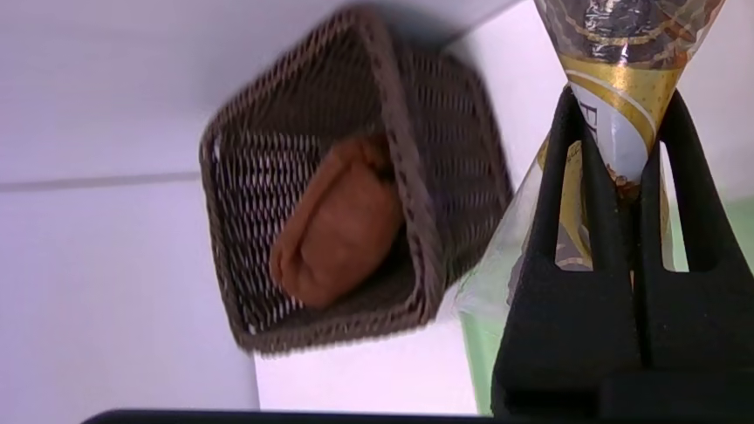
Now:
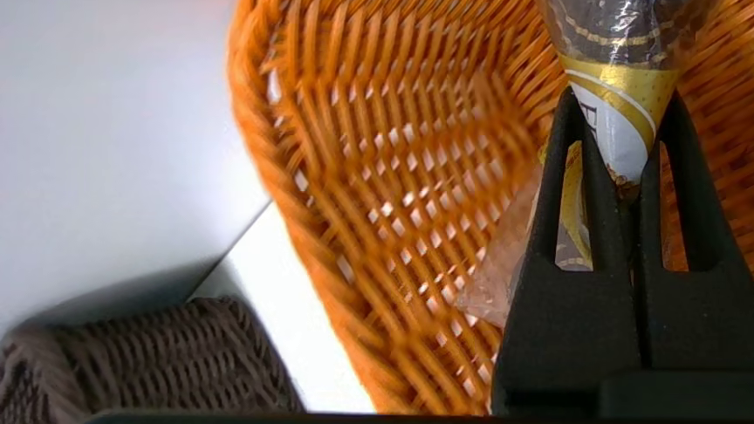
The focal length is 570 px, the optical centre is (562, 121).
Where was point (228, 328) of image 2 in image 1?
[470, 83]
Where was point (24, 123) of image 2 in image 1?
out of view
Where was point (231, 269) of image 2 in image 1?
[474, 42]
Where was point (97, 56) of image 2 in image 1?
out of view
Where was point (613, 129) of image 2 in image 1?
moved
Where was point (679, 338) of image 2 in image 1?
on the gripper
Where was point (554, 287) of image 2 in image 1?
on the gripper
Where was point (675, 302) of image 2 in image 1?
on the gripper
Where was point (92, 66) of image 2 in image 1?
out of view
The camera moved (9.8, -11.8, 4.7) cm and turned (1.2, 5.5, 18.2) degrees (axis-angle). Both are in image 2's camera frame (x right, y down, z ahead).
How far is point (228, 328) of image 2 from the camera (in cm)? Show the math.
Same point in image 1: (470, 83)
Lens distortion: small
With the camera's turn undone = (470, 83) rotated by (-1.2, -5.5, -18.2) degrees = (408, 134)
Parallax in y = 134 - 328 = -194 px
Pixels from centre = 134 - 121 = 13 px
Depth = (focal length * move down - pixels from centre * move ahead) / parallax = (570 * (-11.8) - 13 * 4.7) / (-194) = (-6726 - 61.1) / (-194) = -6787.1 / (-194) = 35.0 cm
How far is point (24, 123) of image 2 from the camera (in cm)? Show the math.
Same point in image 1: out of view, so can't triangulate
Depth by eye ≈ 16.3 cm
